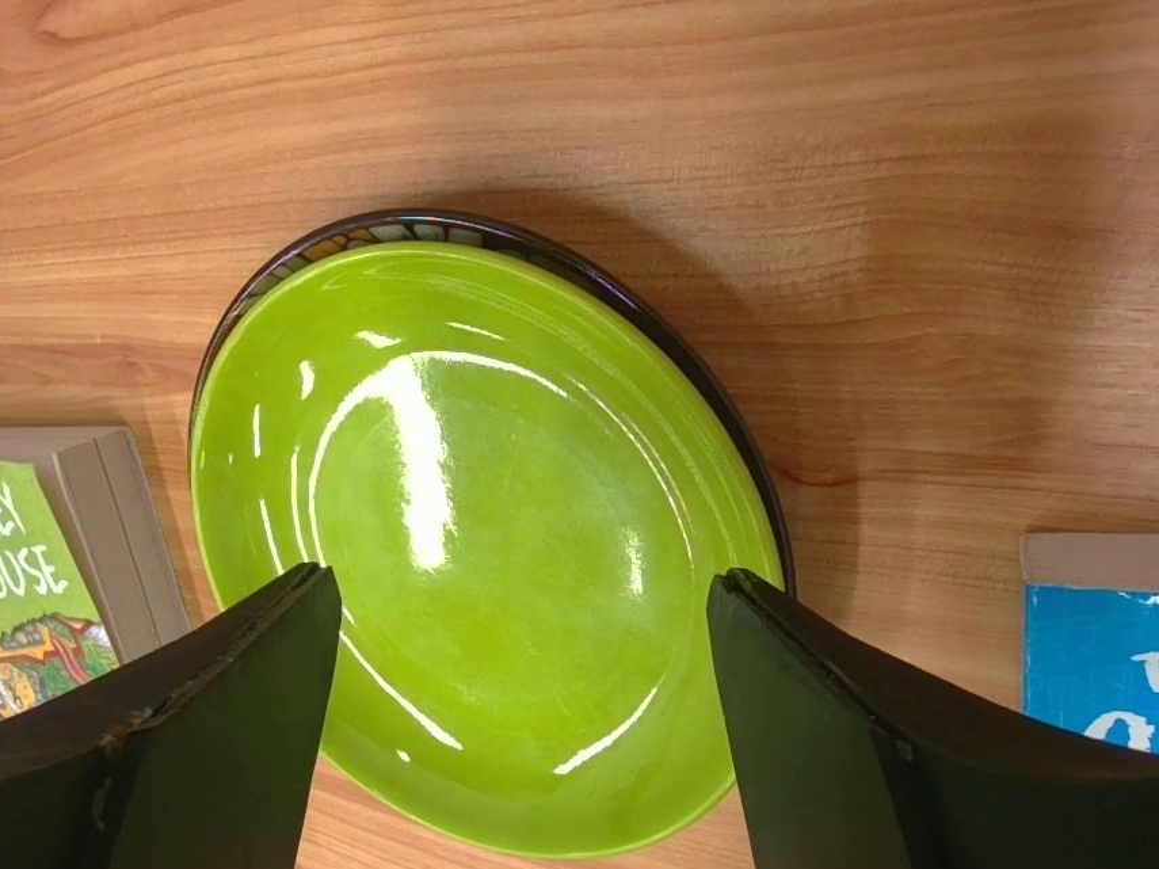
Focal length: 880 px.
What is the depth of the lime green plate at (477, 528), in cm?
19.1
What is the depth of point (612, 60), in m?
0.17
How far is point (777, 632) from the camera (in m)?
0.11
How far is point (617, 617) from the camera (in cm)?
19.7
